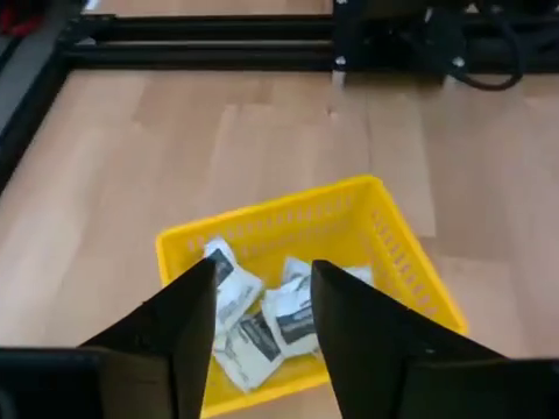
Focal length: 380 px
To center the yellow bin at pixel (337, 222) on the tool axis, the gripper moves 7 centimeters to the right and 4 centimeters down.
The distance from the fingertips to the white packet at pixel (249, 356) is 16 centimeters.
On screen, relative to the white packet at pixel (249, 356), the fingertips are higher.
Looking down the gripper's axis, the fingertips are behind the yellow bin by 16 centimeters.
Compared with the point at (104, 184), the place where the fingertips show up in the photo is lower.
